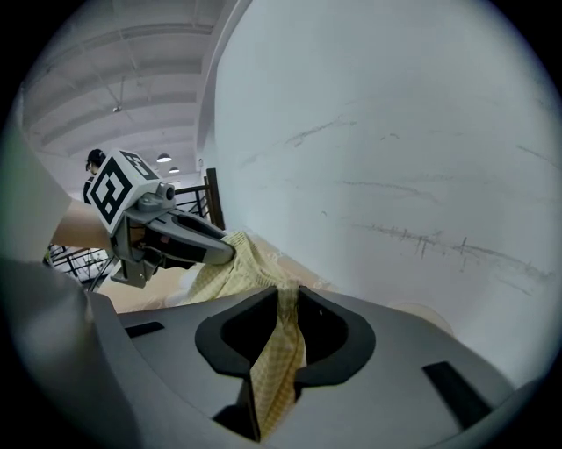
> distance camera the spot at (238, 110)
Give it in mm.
448 mm
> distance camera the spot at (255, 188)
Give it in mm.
448 mm
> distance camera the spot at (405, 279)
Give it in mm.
136 mm
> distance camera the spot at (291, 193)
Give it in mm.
297 mm
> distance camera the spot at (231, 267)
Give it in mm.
146 mm
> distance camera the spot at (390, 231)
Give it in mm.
148 mm
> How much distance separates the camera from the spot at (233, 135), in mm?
546 mm
